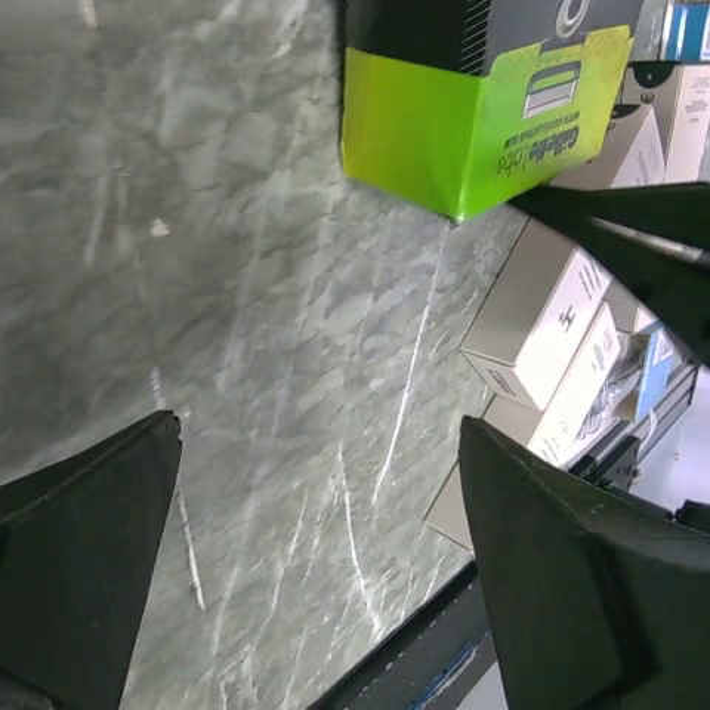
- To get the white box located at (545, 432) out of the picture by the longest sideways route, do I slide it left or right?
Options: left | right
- left
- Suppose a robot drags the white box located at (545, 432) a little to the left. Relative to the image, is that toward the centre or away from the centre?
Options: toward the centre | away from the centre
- toward the centre
